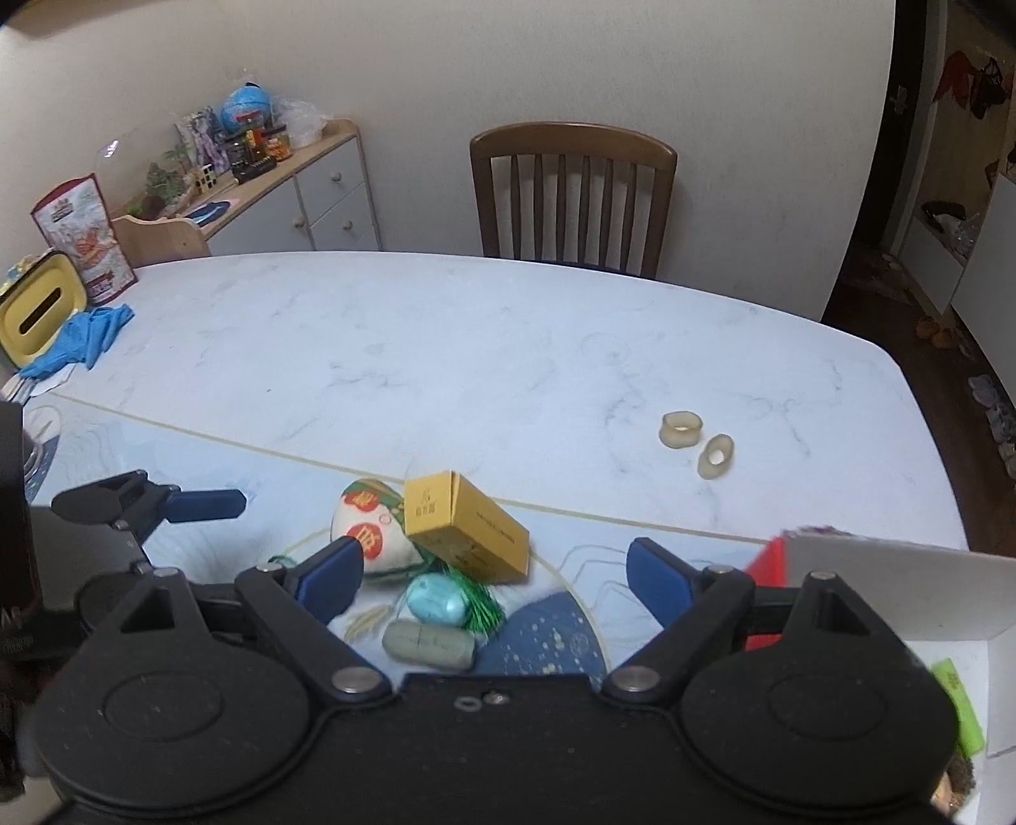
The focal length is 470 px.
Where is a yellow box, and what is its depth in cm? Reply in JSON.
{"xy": [449, 516], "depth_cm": 22.5}
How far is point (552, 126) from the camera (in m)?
0.86
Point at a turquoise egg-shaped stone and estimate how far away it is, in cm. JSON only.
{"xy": [435, 600], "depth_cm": 25.1}
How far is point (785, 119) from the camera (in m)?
0.74
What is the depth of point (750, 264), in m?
1.06
